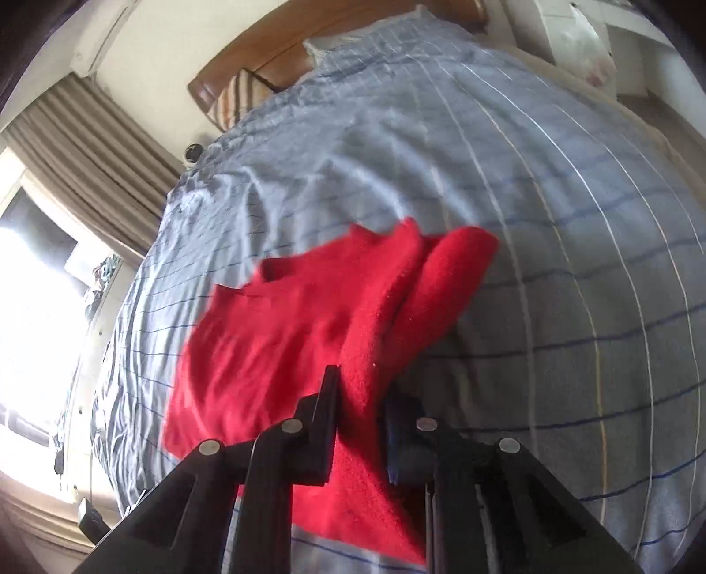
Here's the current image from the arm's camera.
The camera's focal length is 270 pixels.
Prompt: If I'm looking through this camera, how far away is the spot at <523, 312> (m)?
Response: Around 0.157m.

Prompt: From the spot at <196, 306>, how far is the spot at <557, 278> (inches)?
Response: Around 18.4in.

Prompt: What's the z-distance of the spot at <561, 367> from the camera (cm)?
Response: Around 13.0cm.

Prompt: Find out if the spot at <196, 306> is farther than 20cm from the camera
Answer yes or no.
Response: Yes.

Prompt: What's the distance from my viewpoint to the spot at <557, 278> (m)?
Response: Around 0.150m.

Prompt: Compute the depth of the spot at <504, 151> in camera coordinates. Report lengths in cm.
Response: Around 22.5cm.

